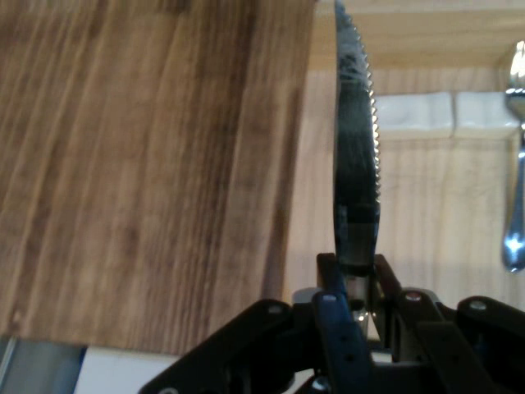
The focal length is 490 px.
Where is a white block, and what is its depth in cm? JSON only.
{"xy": [407, 116], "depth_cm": 48.1}
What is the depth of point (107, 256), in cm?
40.1
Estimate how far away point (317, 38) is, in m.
0.485
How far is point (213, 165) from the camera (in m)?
0.405
